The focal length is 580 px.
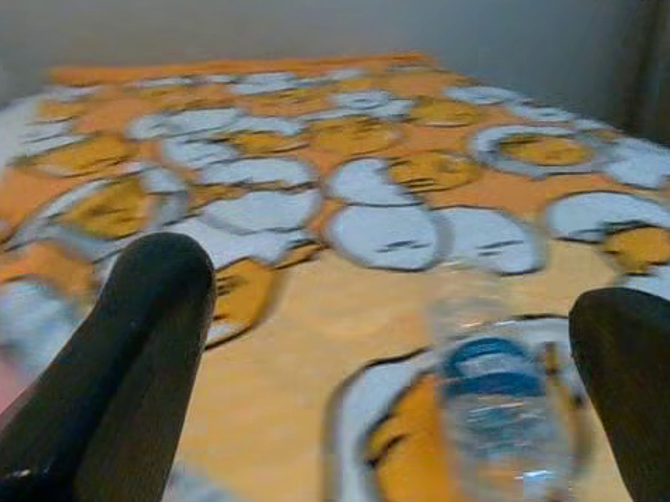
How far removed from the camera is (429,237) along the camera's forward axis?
0.532 metres

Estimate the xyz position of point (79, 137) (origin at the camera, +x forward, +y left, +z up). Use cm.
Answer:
(81.7, 35.9, 15.9)

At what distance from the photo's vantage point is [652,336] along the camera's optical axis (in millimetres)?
81

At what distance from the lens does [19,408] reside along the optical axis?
0.062 m

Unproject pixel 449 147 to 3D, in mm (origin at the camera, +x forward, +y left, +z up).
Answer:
(757, -150, 136)

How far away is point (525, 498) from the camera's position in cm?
26.6

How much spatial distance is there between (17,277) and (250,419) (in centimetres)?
24.2

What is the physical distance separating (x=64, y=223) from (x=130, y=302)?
53.5cm

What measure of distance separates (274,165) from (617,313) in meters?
0.636

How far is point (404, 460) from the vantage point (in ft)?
0.999

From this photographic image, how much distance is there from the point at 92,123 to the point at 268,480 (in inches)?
28.92

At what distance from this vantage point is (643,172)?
25.87 inches

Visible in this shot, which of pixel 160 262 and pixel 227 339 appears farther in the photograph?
pixel 227 339

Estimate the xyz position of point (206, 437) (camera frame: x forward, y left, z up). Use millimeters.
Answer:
(326, 72, -106)

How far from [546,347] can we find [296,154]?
0.448 meters

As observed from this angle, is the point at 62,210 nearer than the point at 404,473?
No

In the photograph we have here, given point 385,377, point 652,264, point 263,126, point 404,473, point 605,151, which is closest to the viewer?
point 404,473

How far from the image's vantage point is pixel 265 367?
379 millimetres

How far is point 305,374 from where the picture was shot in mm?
371

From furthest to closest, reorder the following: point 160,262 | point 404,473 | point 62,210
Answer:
point 62,210 → point 404,473 → point 160,262

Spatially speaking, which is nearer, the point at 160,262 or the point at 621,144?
the point at 160,262

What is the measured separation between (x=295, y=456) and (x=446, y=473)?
0.264ft

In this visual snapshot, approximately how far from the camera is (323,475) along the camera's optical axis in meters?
0.299
